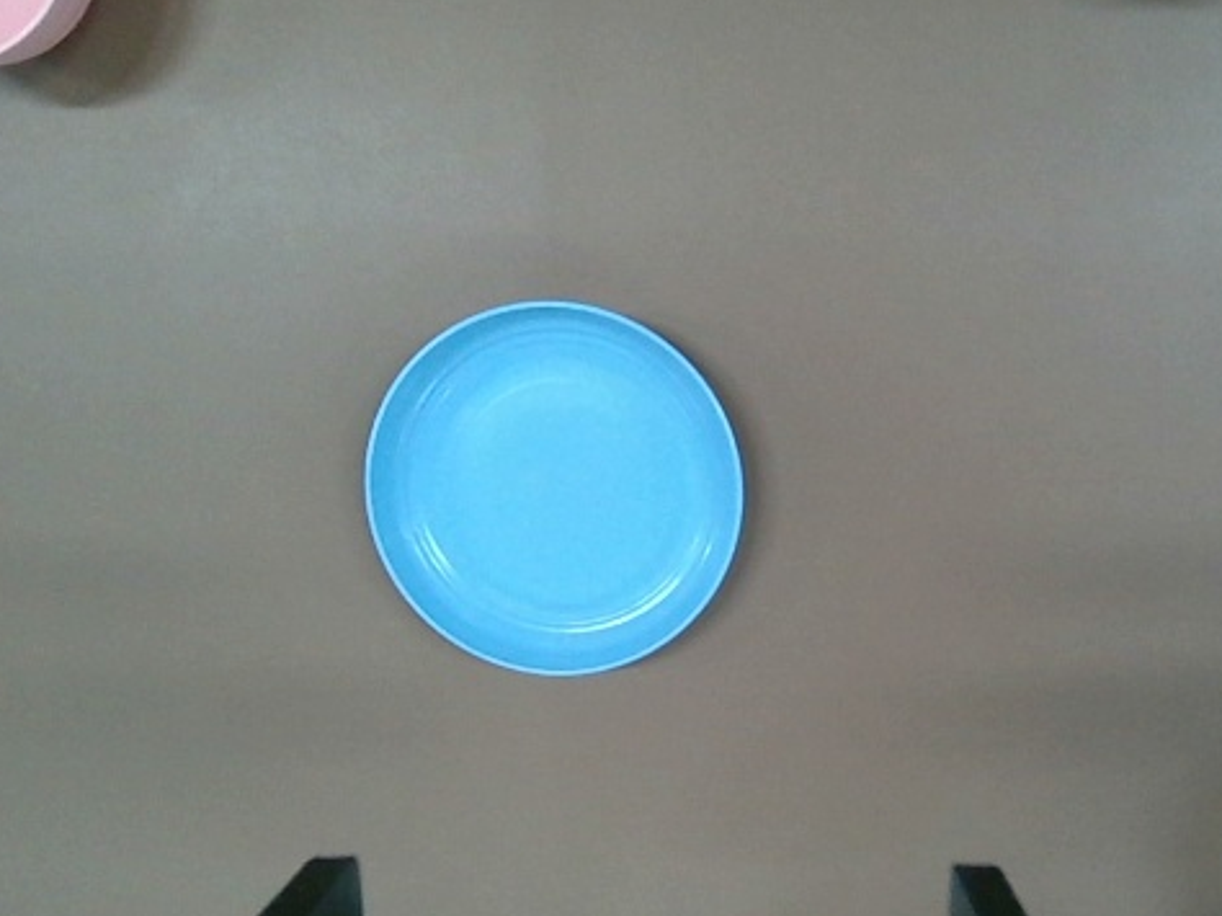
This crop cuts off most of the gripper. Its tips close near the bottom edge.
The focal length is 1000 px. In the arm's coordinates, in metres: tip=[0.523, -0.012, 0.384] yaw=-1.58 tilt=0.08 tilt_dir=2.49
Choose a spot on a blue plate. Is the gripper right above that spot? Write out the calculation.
Blue plate: pixel (555, 463)
Where the gripper would land: (736, 511)
Error right in the picture: about -0.098 m
Error up in the picture: about 0.026 m
Picture right, in the arm's axes = (cos(yaw), sin(yaw)) = (cos(-1.58), sin(-1.58)) = (-0.009, -1.000)
Picture up, in the arm's axes = (-sin(yaw), cos(yaw)) = (1.000, -0.009)
Move = error right * picture right + error up * picture up = -0.098 * (-0.009, -1.000) + 0.026 * (1.000, -0.009) = (0.027, 0.098) m
Goal = tip + move = (0.523, -0.012) + (0.027, 0.098) = (0.550, 0.086) m
Distance to move = sqrt(0.027^2 + 0.098^2) = 0.102 m
Lined up (within 0.02 m)? 0.102 >= 0.02, so no
